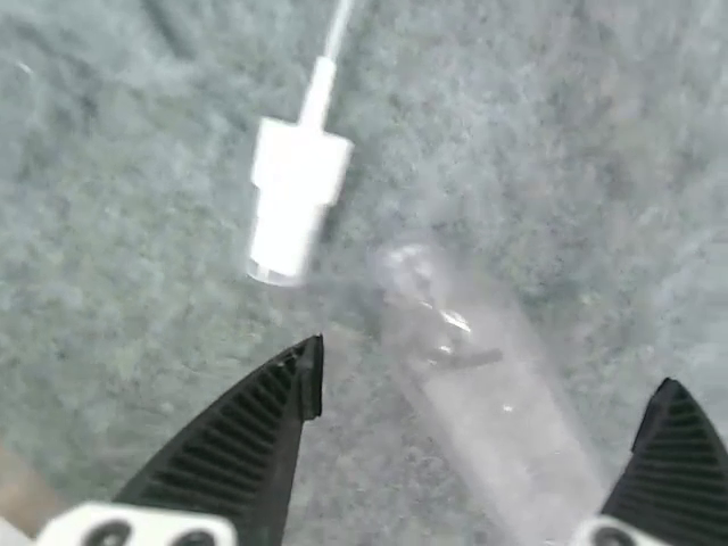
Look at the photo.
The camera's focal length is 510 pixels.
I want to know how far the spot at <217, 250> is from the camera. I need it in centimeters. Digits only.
15
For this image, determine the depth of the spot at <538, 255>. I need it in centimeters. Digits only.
17
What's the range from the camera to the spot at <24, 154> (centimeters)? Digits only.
13
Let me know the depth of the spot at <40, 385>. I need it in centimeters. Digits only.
15
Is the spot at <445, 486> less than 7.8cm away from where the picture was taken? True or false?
False
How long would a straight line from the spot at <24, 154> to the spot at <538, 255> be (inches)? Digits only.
6
